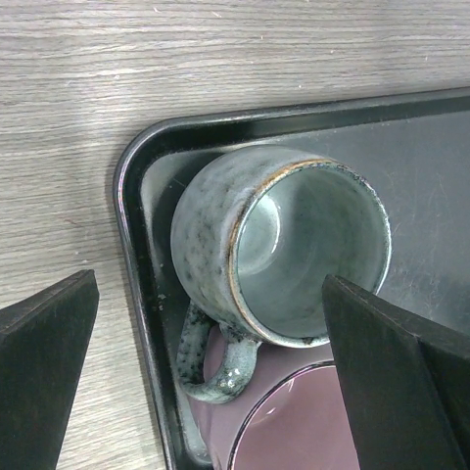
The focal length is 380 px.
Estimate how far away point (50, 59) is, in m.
0.191
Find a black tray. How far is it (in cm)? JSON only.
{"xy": [440, 154], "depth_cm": 28.6}
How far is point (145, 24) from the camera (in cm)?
20.4
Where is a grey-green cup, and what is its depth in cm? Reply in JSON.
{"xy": [271, 219], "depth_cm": 23.3}
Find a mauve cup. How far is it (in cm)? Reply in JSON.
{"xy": [287, 421], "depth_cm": 23.8}
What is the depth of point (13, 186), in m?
0.193
